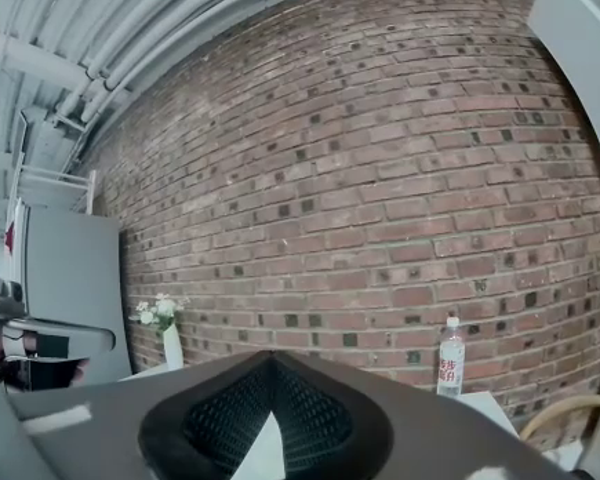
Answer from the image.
the spot at x=180, y=287 z distance from camera = 810 millimetres
the spot at x=87, y=239 z distance from camera = 754 millimetres
the spot at x=84, y=313 vs the spot at x=425, y=334 nearer camera = the spot at x=425, y=334
more remote of the spot at x=385, y=355 and the spot at x=291, y=210 = the spot at x=291, y=210
camera-to-spot at x=328, y=186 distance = 630 millimetres
point-to-point distance the spot at x=385, y=355–the spot at x=87, y=239 = 1392 millimetres
